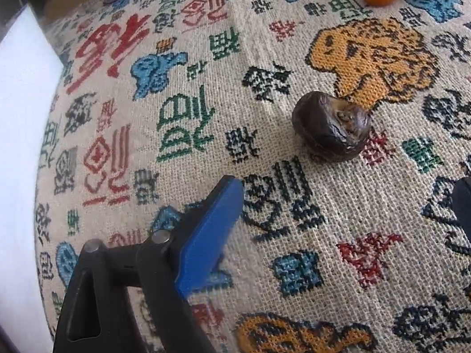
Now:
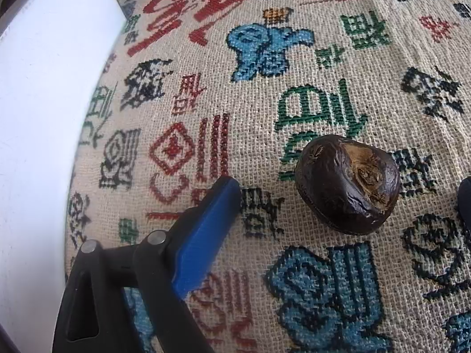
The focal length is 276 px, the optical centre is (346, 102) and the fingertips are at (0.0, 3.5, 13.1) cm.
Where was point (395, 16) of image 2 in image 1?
[249, 27]
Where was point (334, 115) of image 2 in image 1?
[194, 112]
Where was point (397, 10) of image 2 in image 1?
[252, 21]
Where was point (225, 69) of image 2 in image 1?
[129, 92]
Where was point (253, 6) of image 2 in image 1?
[150, 39]
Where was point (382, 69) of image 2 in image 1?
[230, 72]
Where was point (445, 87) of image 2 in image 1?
[277, 77]
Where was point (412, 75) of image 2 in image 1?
[251, 72]
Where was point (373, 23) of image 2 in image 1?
[231, 36]
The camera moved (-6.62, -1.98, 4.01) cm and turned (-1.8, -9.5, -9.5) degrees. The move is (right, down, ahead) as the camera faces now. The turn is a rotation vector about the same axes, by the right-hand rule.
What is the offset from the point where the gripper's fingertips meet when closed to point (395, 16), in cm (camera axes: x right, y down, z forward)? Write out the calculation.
Same point in image 1: (249, 27)
Lens distortion: too large to triangulate
Depth by eye: about 18.1 cm
Right of the camera: about 3.4 cm
Down from the camera: about -5.9 cm
Offset = (right, down, depth) - fingertips = (3.4, -5.9, 18.1) - (0.0, 3.5, 13.1) = (3.4, -9.4, 5.0) cm
Between the fingers? no
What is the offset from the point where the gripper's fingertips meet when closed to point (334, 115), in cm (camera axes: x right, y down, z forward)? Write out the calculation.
Same point in image 1: (194, 112)
Lens distortion: too large to triangulate
Depth by eye: about 13.6 cm
Right of the camera = (x - centre x) * depth / focal length = (334 - 346) * 13.6 / 276 = -0.6 cm
Down from the camera = (y - centre y) * depth / focal length = (115 - 102) * 13.6 / 276 = 0.6 cm
Offset = (right, down, depth) - fingertips = (-0.6, 0.6, 13.6) - (0.0, 3.5, 13.1) = (-0.6, -2.9, 0.5) cm
Between the fingers? no
